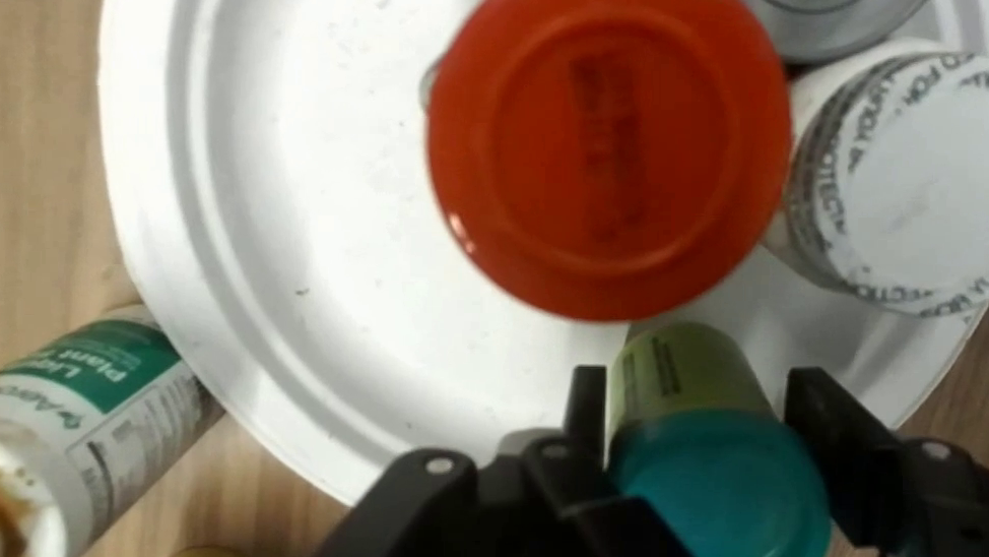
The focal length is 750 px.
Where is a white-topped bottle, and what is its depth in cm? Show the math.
Position in the image: (937, 188)
Endpoints: (901, 312), (951, 49)
Size in pixels = √((951 − 901)² + (312 − 49)²) = 268 px
Physical size ≈ 3.9 cm
Depth = focal length × physical size / size in pixels = 750 × 3.9 / 268 = 10.9 cm
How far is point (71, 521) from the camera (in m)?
0.142
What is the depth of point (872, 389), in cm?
19.3
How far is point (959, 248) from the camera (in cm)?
11.3
